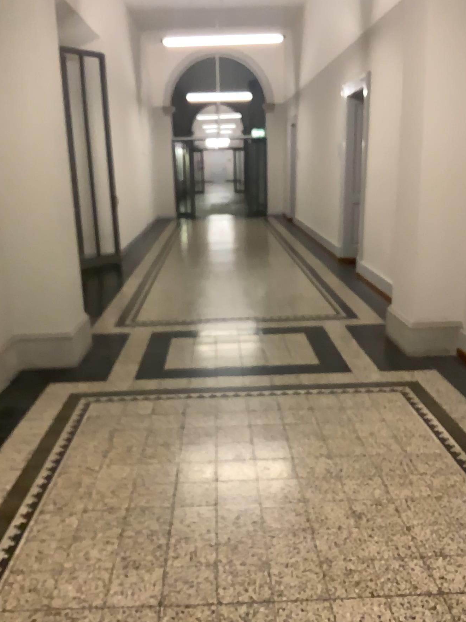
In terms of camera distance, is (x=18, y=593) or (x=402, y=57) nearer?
(x=18, y=593)

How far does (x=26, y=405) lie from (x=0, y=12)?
2628 mm

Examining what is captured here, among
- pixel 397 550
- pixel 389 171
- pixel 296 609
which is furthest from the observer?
pixel 389 171

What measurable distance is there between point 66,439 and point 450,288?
2.98 meters

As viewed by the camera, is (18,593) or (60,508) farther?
(60,508)

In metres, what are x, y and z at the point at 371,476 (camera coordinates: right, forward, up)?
(0.68, 2.82, -0.81)

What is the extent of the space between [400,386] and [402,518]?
154 centimetres

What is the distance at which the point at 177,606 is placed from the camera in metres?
2.04

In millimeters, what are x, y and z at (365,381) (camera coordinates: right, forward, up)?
(929, 4022, -491)

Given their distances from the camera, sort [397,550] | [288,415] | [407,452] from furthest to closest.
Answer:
[288,415], [407,452], [397,550]

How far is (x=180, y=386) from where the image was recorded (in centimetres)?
406

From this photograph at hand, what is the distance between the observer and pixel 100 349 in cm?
484

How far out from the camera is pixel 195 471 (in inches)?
115

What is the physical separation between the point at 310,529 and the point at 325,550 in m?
0.14

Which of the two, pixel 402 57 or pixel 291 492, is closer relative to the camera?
pixel 291 492

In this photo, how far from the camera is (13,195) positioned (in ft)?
13.4

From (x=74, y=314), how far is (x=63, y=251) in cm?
53

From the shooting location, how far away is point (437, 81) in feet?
13.4

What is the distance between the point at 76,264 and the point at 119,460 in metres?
2.10

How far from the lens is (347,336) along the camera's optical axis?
496 cm

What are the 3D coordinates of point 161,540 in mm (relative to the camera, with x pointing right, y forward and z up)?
(-296, 2380, -948)

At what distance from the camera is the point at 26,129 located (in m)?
4.03

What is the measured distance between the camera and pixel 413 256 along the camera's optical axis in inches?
178
